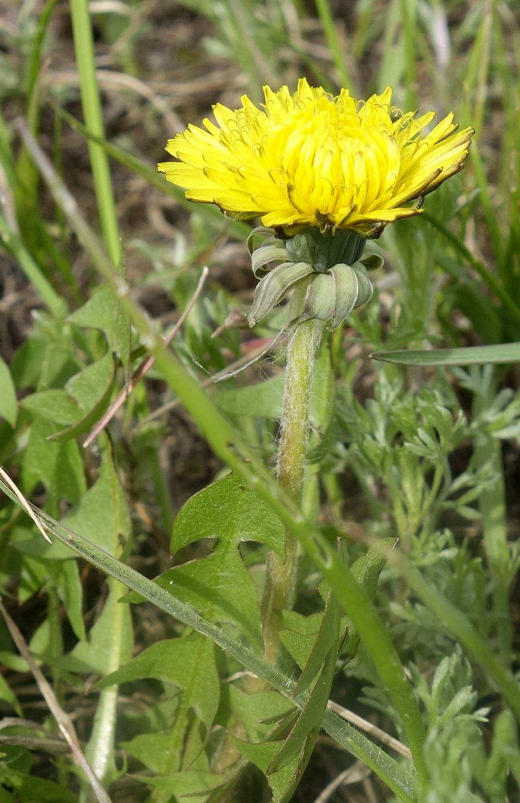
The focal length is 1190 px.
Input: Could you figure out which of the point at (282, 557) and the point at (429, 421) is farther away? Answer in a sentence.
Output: That's the point at (429, 421).
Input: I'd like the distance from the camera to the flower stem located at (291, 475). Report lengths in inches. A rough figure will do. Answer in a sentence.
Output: I'd say 6 inches.
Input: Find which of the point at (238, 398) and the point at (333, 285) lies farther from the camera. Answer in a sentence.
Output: The more distant is the point at (238, 398).
